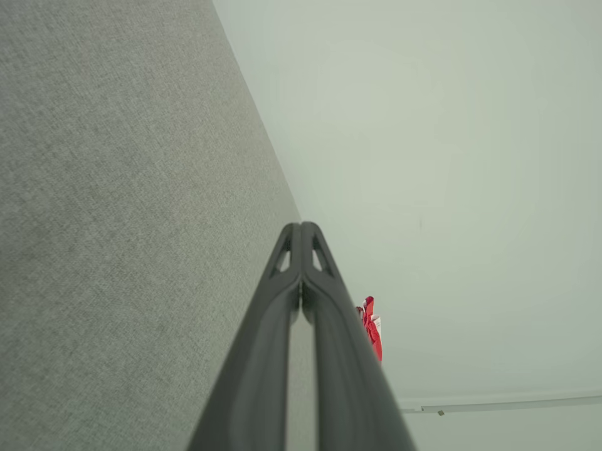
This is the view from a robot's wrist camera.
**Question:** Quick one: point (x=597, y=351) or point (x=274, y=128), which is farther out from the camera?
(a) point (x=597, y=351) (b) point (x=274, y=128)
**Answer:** (a) point (x=597, y=351)

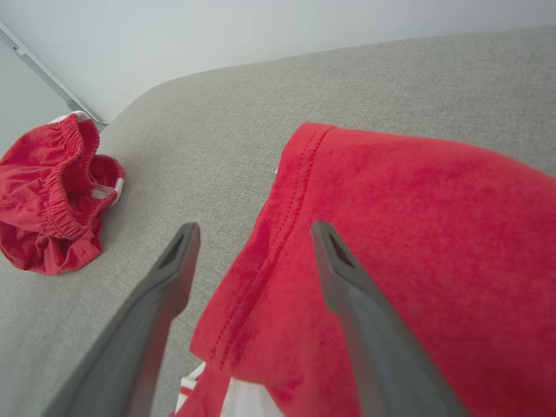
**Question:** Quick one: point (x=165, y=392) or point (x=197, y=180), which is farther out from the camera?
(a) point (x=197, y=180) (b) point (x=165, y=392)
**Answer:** (a) point (x=197, y=180)

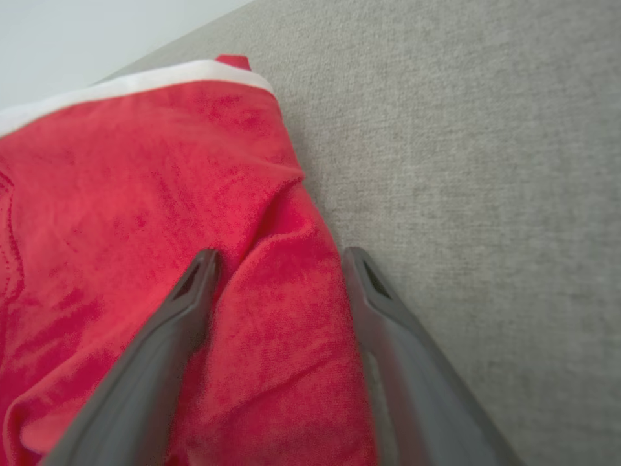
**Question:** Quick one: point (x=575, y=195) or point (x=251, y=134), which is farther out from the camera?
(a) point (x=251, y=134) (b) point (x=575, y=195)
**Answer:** (a) point (x=251, y=134)

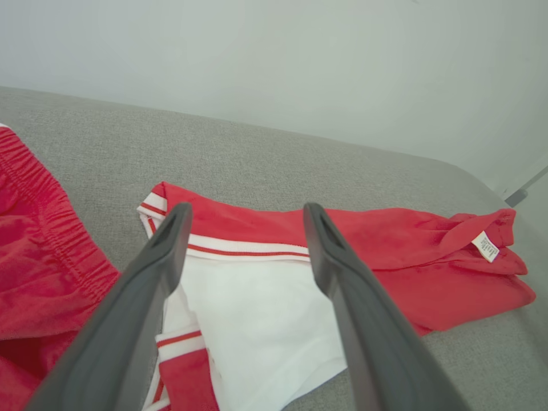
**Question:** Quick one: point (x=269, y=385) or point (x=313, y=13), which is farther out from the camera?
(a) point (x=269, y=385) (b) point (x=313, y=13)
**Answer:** (b) point (x=313, y=13)

